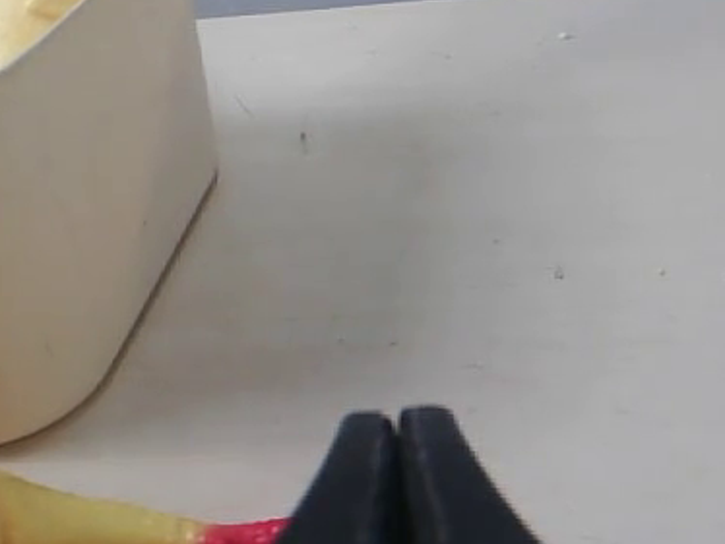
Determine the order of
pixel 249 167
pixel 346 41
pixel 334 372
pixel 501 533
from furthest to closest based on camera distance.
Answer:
1. pixel 346 41
2. pixel 249 167
3. pixel 334 372
4. pixel 501 533

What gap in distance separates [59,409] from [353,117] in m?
0.249

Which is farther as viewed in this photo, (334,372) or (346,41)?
(346,41)

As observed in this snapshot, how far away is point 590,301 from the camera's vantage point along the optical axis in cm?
38.9

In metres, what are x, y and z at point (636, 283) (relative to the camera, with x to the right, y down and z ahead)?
(0.114, 0.005, 0.395)

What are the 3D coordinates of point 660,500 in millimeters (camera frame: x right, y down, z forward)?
(96, 74, 311)

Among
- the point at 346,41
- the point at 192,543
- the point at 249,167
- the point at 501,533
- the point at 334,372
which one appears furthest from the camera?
the point at 346,41

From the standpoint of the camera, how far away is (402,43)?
24.03 inches

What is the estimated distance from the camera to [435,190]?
0.467m

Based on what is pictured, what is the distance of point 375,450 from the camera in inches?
4.14

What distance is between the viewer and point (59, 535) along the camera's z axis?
11.89 inches

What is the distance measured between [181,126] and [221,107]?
14.3 cm

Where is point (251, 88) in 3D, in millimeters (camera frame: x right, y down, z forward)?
(-68, -112, 579)

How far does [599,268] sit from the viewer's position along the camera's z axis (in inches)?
15.94

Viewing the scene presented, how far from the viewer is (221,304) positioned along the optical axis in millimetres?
413

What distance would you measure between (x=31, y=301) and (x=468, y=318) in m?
0.166

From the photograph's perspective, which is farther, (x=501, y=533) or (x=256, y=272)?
(x=256, y=272)

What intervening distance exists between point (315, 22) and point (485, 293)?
32.5 cm

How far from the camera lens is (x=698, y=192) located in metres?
0.442

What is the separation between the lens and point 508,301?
394 millimetres

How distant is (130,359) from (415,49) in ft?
0.988

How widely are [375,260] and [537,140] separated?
0.129m

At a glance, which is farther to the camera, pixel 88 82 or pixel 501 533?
pixel 88 82
